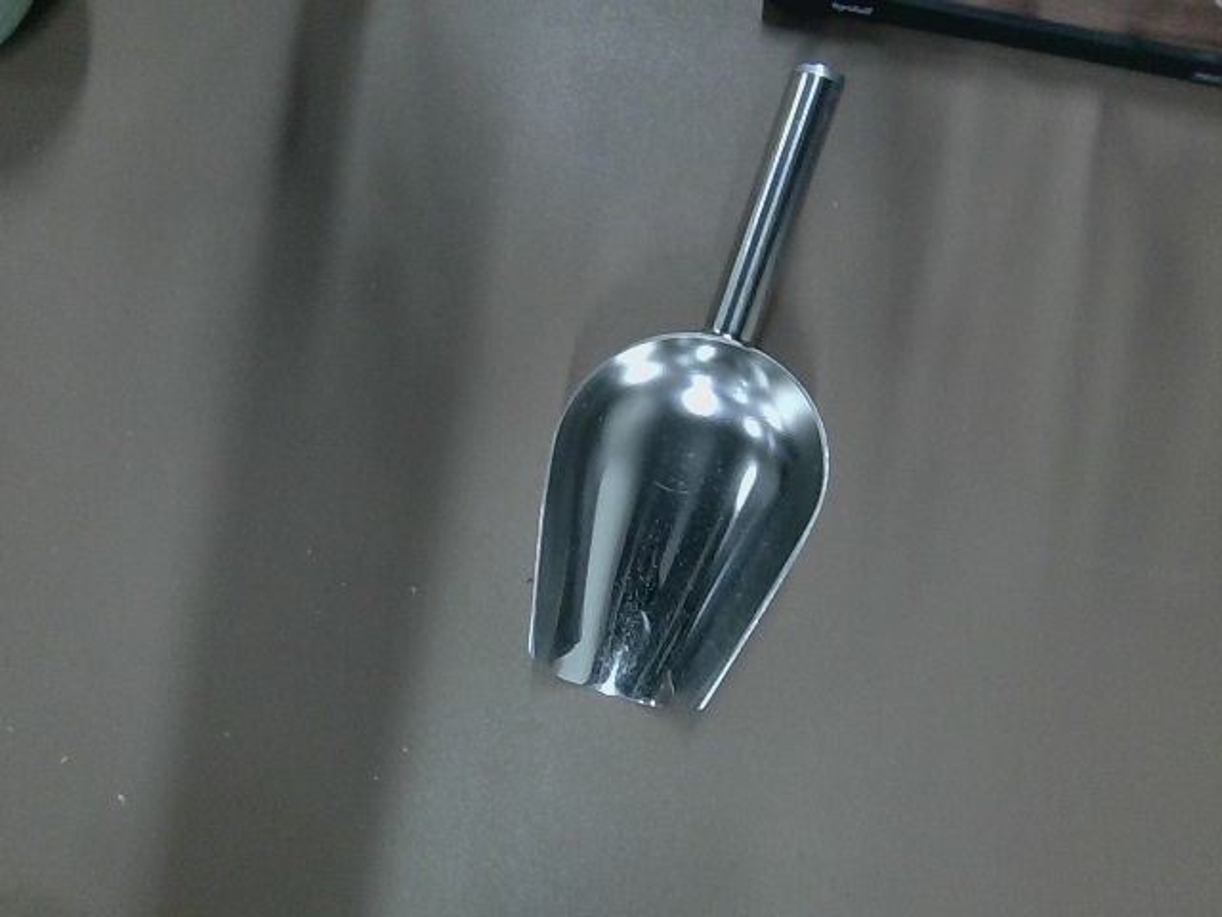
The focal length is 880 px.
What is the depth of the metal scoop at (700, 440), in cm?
31.3
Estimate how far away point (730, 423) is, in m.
0.30
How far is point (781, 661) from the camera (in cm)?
35.2
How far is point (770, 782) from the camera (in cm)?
35.4
